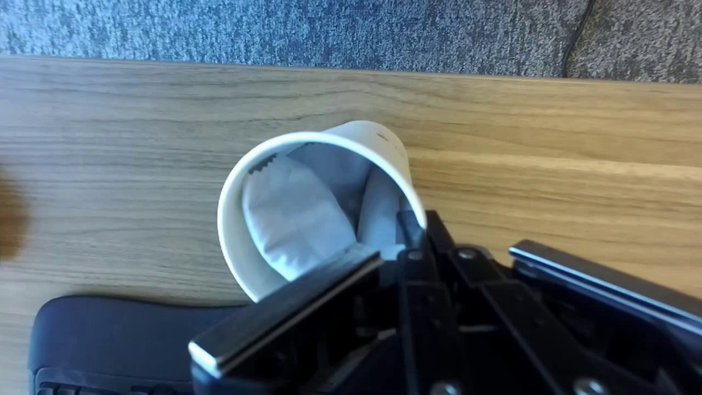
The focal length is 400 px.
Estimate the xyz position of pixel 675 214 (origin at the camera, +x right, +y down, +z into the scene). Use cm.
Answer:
(21.6, 1.2, 26.7)

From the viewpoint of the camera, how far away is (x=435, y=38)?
940 mm

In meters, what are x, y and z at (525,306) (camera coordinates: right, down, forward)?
(0.041, 0.026, 0.094)

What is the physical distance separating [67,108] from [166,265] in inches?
5.56

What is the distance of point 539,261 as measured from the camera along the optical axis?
119 millimetres

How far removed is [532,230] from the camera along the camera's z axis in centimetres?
28.4

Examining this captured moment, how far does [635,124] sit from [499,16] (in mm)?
765

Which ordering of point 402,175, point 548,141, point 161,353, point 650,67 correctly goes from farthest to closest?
point 650,67
point 161,353
point 548,141
point 402,175

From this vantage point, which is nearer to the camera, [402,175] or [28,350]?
[402,175]

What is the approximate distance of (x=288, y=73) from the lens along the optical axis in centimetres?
27.4

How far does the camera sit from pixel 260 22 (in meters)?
0.974

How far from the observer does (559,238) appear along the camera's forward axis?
0.283 metres

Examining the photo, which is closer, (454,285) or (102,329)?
(454,285)

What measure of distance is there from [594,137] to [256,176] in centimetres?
22.0

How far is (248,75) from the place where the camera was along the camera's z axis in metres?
0.278

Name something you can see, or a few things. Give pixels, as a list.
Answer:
- cup (378, 140)

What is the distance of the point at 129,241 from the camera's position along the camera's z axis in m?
0.332

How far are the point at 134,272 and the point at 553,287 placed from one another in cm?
33.2
